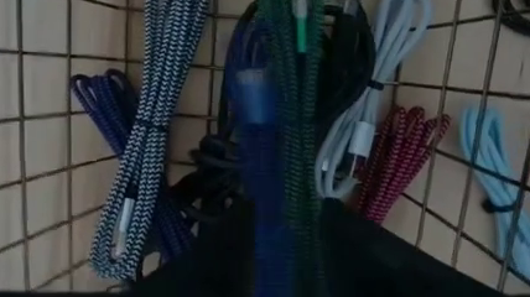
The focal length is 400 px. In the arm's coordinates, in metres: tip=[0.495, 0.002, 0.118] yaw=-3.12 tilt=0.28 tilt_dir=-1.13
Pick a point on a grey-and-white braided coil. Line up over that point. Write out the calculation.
Grey-and-white braided coil: at (176, 9)
Going straight down, the gripper lands at: (300, 174)
Error right in the image ~ -0.063 m
Error up in the image ~ 0.082 m
Image right, in the arm's axes = (cos(yaw), sin(yaw)) = (cos(-3.12), sin(-3.12)) = (-1.000, -0.022)
Image up, in the arm's axes = (-sin(yaw), cos(yaw)) = (0.022, -1.000)
Move = error right * image right + error up * image up = -0.063 * (-1.000, -0.022) + 0.082 * (0.022, -1.000) = (0.065, -0.081) m
Target = tip + move = (0.495, 0.002) + (0.065, -0.081) = (0.560, -0.079) m
Distance to move = sqrt(0.065**2 + (-0.081)**2) = 0.104 m
Already lined up (within 0.02 m)? 0.104 >= 0.02, so no
